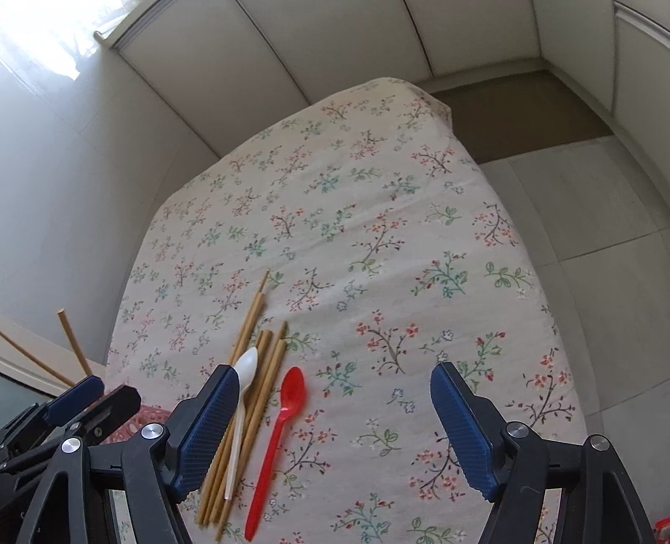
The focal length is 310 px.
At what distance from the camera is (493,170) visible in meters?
0.65

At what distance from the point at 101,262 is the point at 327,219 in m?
0.54

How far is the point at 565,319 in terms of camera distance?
1.470 feet

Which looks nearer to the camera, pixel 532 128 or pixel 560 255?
pixel 560 255

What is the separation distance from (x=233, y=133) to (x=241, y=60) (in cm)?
28.1

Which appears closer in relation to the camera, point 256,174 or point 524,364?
point 524,364

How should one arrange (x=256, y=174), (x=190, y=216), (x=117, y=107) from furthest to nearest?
(x=117, y=107) > (x=190, y=216) > (x=256, y=174)

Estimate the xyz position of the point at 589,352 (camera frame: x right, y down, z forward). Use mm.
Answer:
(439, 122, 402)

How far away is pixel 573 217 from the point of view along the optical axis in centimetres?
50.7

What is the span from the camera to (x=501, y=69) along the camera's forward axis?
721 millimetres

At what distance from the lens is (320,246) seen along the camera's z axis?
13.35 inches

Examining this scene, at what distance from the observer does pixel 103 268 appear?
0.55 m

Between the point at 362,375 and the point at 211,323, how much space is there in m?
0.21

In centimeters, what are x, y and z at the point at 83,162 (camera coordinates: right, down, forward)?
(-59.2, -28.2, 50.9)

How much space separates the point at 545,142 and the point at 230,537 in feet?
3.17

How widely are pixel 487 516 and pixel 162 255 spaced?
582 mm

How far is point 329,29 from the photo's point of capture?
640 millimetres

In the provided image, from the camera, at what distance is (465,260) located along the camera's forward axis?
0.826ft

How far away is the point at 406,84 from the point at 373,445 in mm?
487

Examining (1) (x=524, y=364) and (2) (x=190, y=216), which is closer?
(1) (x=524, y=364)

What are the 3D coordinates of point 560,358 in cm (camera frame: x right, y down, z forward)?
(16.5, 5.6, 18.4)

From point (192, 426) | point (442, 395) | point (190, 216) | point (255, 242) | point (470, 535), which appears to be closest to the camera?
point (192, 426)

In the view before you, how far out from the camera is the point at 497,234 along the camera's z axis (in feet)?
0.82
